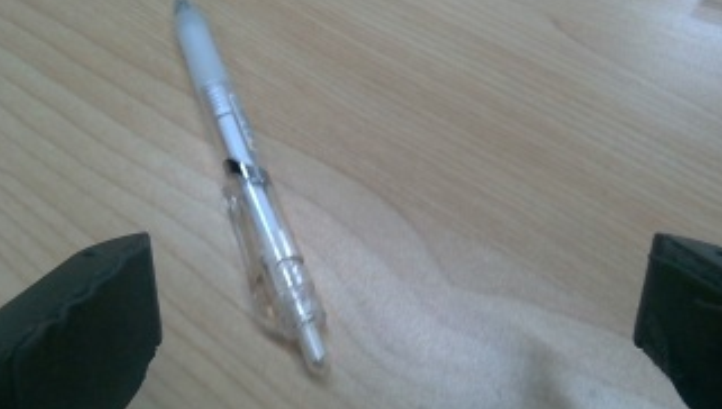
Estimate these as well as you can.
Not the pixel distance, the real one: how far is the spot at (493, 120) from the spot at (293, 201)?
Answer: About 7.0 cm.
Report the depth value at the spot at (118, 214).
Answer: Estimated at 14.6 cm.
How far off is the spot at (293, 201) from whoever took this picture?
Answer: 14.7 cm from the camera.
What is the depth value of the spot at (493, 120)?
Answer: Roughly 16.0 cm from the viewpoint.
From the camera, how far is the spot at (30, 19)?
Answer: Its depth is about 19.0 cm.
